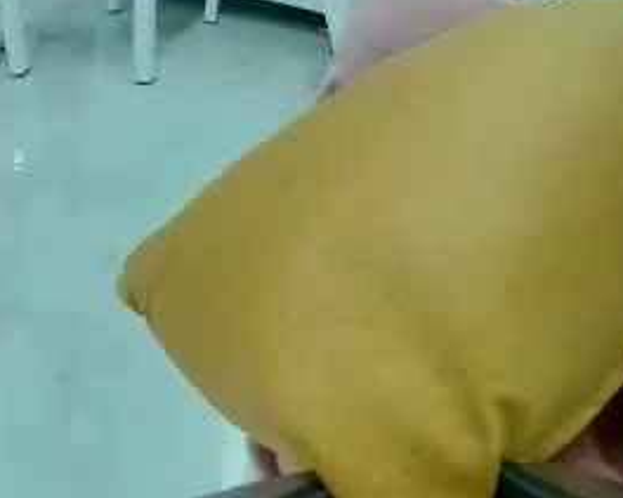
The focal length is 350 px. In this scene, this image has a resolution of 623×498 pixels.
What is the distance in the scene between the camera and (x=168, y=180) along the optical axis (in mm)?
930

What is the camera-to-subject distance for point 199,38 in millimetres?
1520

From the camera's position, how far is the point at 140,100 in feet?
3.73

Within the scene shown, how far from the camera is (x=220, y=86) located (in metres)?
1.27

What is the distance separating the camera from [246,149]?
1.07 metres

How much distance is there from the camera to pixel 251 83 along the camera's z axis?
1.33 meters

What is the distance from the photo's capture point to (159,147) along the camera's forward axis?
3.300ft

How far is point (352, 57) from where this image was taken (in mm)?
286
